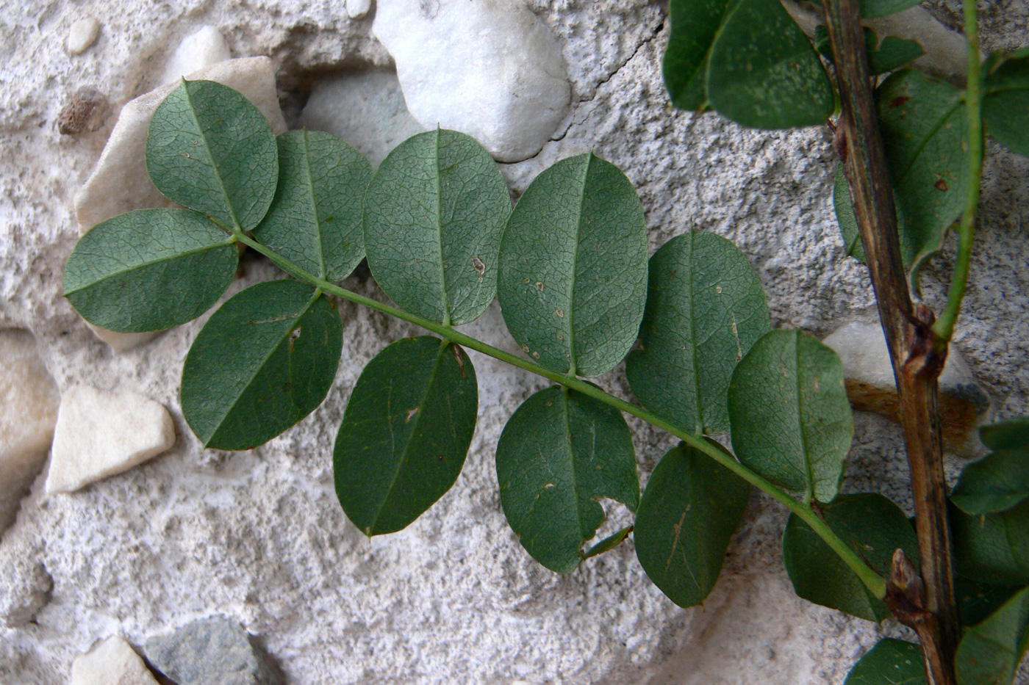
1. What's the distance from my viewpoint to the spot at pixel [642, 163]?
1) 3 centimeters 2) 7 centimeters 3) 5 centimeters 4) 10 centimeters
4
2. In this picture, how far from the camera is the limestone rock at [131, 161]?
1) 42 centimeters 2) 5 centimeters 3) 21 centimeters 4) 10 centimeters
4
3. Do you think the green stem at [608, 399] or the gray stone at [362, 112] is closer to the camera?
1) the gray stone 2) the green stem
2
